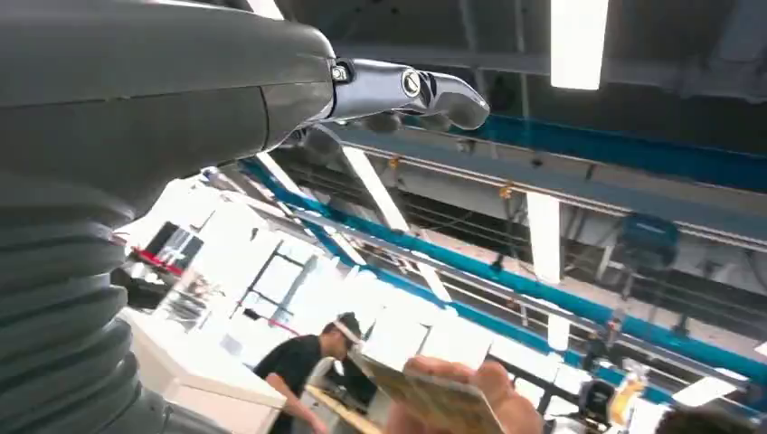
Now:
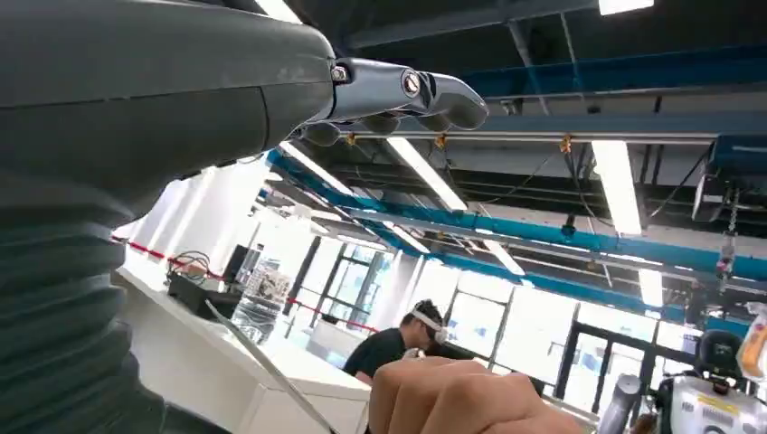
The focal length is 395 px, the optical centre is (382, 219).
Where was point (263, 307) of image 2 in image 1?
[190, 304]
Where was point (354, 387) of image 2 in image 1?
[262, 392]
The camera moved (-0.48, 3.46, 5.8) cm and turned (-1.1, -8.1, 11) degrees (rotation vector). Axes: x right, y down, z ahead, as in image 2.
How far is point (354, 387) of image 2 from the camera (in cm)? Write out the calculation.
In image 1: (262, 392)
Lens distortion: small
Without the rotation = (262, 392) rotated by (1.1, 8.1, -11) degrees = (354, 392)
Shift in y = 392 - 387 = 5 px, too small to triangulate
Depth by eye ≈ 55.4 cm
